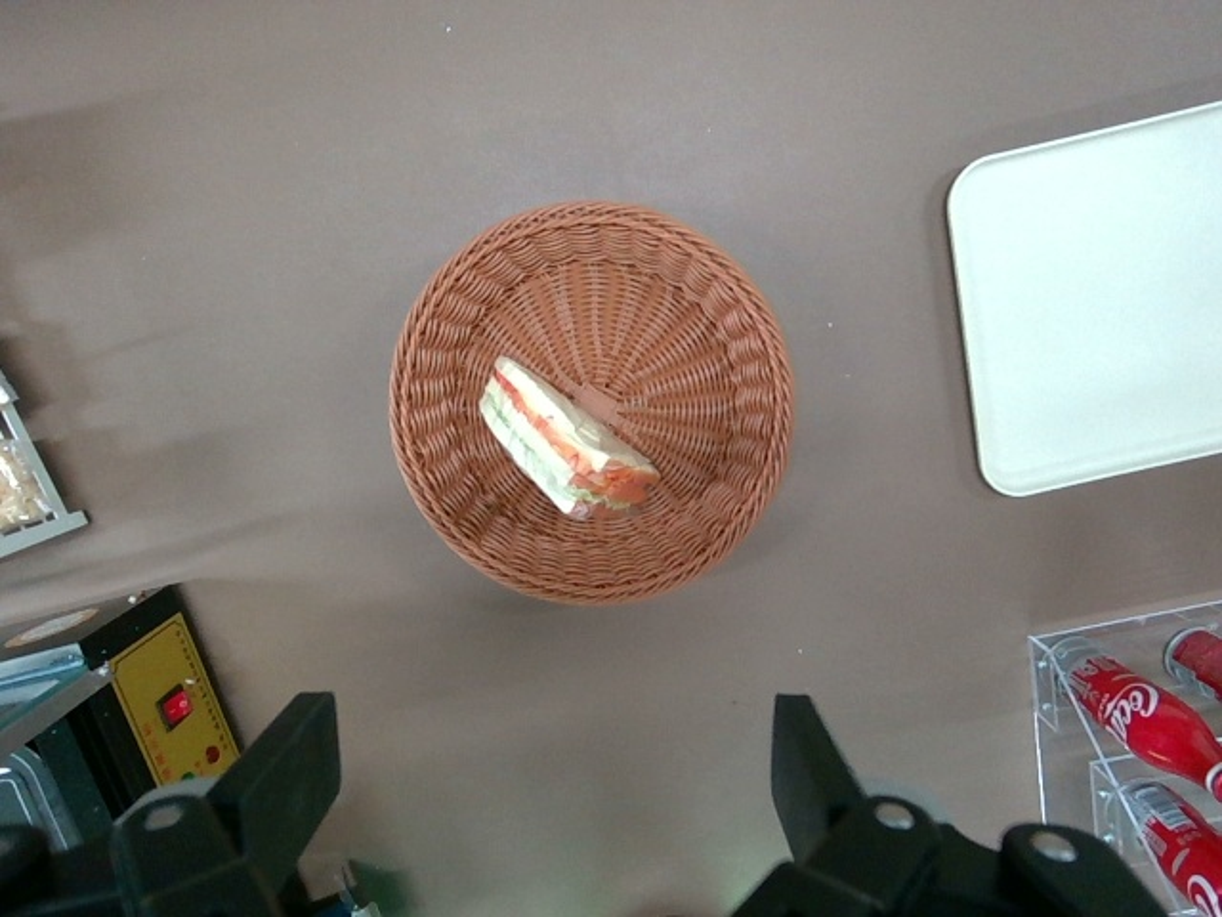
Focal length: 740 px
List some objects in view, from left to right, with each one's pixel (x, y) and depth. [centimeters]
clear plastic package: [23, 501]; 57.3 cm
gray rack: [60, 522]; 58.2 cm
wrapped sandwich: [571, 457]; 47.7 cm
brown wicker basket: [634, 314]; 56.1 cm
clear plastic organizer: [1081, 767]; 65.2 cm
white tray: [1089, 268]; 56.6 cm
red coca-cola bottle: [1152, 723]; 52.0 cm
red coca-cola bottle: [1186, 849]; 51.0 cm

